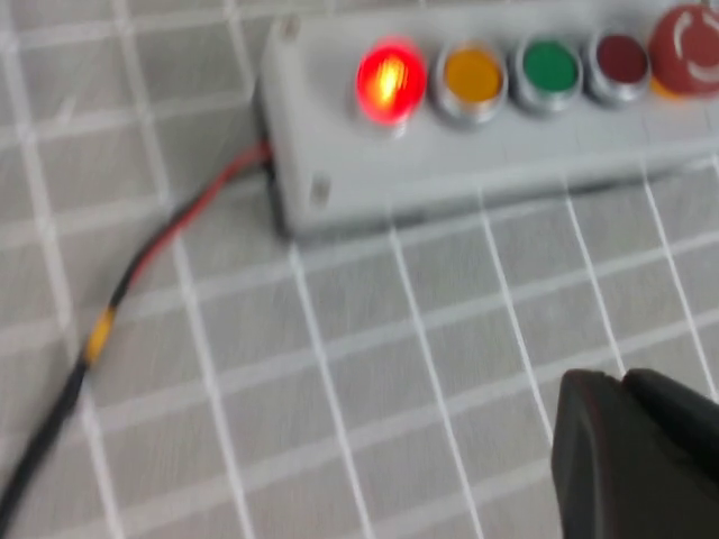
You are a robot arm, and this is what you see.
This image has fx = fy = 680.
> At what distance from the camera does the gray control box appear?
0.245m
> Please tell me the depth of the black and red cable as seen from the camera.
0.259m
